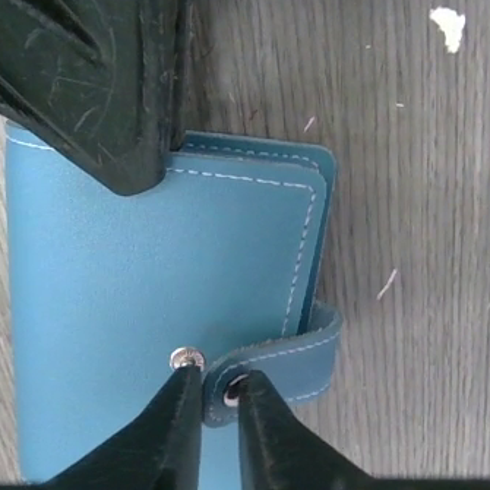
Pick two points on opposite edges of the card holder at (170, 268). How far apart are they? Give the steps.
Actual size ~ 8.1 cm
Opposite edges: (13, 315), (340, 330)
Size in the image = sqrt((340 - 13)**2 + (330 - 315)**2) = 327 px
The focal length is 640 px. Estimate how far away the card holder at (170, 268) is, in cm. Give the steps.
Distance from the camera = focal length * actual size / size in the image = 640 * 8.1 / 327 = 15.9 cm
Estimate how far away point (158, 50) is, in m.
0.104
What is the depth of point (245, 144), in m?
0.144
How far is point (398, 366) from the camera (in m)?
0.184
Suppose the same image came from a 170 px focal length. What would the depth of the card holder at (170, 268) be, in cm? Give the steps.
Distance from the camera = focal length * actual size / size in the image = 170 * 8.1 / 327 = 4.2 cm
